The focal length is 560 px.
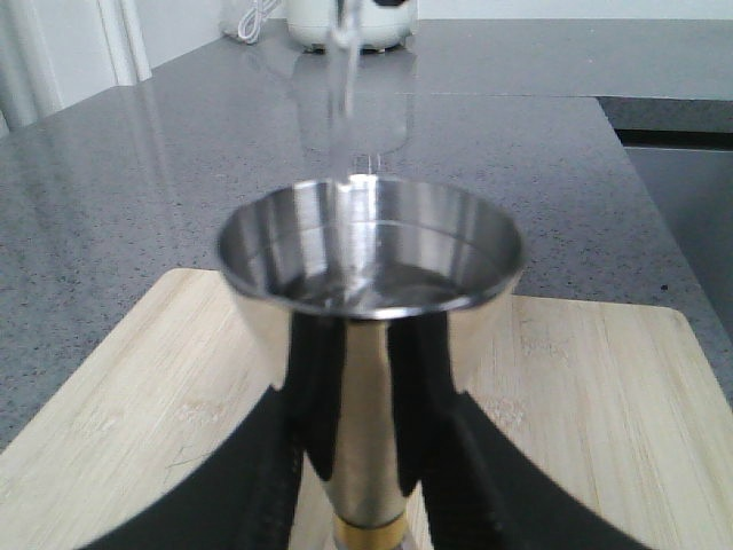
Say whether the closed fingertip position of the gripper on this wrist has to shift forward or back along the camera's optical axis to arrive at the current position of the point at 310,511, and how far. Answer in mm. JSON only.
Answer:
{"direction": "forward", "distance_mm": 76}

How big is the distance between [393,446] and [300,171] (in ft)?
1.416

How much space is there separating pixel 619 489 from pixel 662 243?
0.749 feet

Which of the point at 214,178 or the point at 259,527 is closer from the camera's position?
the point at 259,527

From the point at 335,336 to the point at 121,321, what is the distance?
24.9cm

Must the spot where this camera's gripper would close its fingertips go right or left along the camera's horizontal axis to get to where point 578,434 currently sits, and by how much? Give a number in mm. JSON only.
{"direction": "right", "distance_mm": 81}

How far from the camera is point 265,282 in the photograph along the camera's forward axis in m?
0.098

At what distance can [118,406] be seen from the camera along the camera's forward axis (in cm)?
23.7

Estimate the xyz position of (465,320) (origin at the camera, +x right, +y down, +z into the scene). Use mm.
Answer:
(13, 9, 72)

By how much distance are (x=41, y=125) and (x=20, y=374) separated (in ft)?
1.455

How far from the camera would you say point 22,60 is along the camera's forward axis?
24.90 inches

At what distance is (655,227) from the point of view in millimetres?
396

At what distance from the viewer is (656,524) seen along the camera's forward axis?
0.606 ft

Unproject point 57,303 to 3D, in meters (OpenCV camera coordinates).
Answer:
(-0.181, 0.030, 0.335)

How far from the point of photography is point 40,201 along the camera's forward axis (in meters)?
0.458

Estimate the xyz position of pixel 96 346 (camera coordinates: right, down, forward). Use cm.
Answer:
(-14.1, 4.9, 29.8)

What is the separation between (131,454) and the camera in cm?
21.5

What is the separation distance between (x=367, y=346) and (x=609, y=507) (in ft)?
0.536

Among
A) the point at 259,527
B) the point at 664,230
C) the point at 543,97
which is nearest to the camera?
the point at 259,527

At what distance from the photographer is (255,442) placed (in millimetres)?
84

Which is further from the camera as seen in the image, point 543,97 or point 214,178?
point 543,97

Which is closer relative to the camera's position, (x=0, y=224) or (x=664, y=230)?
(x=664, y=230)

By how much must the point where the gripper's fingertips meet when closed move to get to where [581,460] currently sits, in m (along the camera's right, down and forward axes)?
(0.078, 0.043, 0.091)

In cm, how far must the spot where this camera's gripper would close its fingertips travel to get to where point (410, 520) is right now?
9.3

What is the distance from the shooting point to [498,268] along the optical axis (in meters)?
0.089

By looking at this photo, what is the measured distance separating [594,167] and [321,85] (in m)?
0.401

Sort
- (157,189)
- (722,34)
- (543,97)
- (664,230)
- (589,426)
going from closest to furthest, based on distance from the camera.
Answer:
(589,426) < (664,230) < (157,189) < (543,97) < (722,34)
